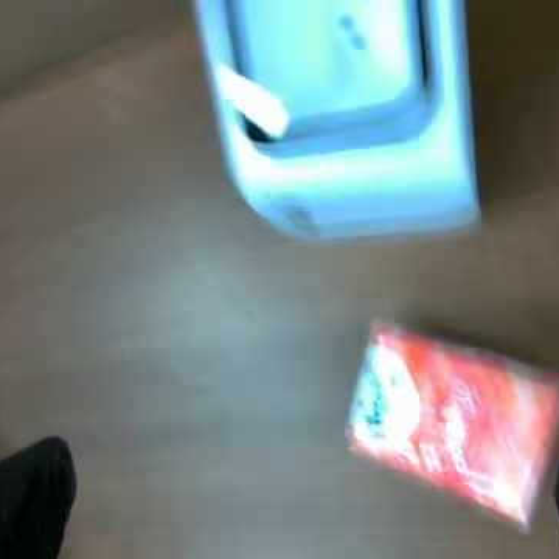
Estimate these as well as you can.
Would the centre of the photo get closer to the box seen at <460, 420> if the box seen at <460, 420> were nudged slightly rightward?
No.
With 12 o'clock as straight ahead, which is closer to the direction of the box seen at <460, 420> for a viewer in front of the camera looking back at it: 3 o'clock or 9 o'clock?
9 o'clock.
